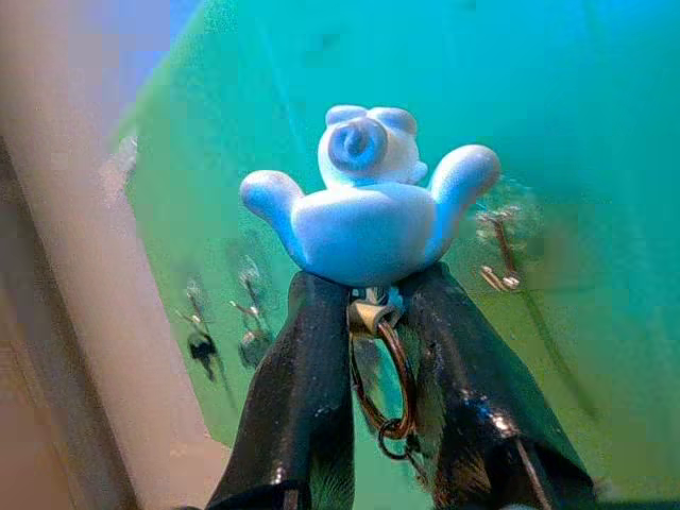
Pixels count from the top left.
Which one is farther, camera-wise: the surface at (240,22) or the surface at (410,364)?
the surface at (240,22)
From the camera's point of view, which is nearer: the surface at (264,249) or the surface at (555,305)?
the surface at (555,305)
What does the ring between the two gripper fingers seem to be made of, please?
Metal
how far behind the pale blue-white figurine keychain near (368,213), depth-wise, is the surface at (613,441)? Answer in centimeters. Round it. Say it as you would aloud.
five centimetres
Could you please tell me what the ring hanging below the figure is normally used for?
Holding keys together
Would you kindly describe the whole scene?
Two black gripper fingers hold a pale blue-white figurine with raised arms, with a ring hanging beneath it. Behind it is a green and teal surface with several small hooks or hanging items on it, some of them blurry. A beige and brown edge runs down the left side.
